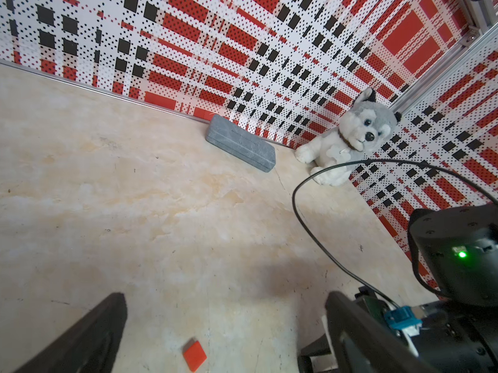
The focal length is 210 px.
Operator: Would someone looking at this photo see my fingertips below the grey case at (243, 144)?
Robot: Yes.
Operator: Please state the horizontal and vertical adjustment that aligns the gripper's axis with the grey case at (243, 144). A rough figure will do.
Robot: Right 4 centimeters, down 4 centimeters.
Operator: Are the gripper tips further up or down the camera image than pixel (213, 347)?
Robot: Up.
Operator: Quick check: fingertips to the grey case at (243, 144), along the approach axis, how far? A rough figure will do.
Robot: Roughly 37 centimeters.
